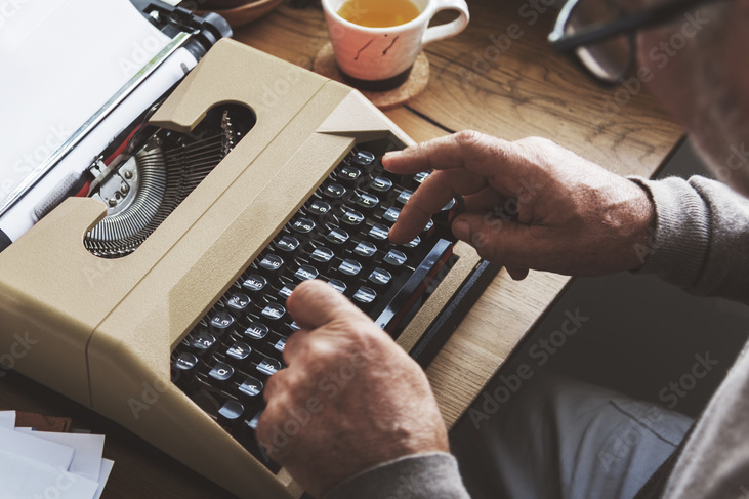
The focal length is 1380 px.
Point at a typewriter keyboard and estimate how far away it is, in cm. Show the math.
Position in the image: (295, 259)
Edge pixels: (194, 398), (424, 176)
Apparent size = sqrt((424 - 194)**2 + (398 - 176)**2) = 320 px
True size ~ 21.5 cm
Distance from the camera = focal length * true size / apparent size = 1380 * 21.5 / 320 = 92.7 cm
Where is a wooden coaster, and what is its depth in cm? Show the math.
Position in the image: (373, 95)
Edge pixels: (311, 67), (423, 89)
Apparent size = sqrt((423 - 311)**2 + (89 - 67)**2) = 114 px
True size ~ 9.1 cm
Distance from the camera = focal length * true size / apparent size = 1380 * 9.1 / 114 = 110.2 cm
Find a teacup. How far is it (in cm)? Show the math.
Position in the image: (385, 40)
Edge pixels: (328, 26), (467, 10)
Apparent size = sqrt((467 - 328)**2 + (26 - 10)**2) = 140 px
True size ~ 10.9 cm
Distance from the camera = focal length * true size / apparent size = 1380 * 10.9 / 140 = 107.4 cm
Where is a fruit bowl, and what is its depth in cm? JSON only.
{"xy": [238, 11], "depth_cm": 111.2}
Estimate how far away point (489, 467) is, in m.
1.020
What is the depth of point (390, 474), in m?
0.792
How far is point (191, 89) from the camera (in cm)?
97.8
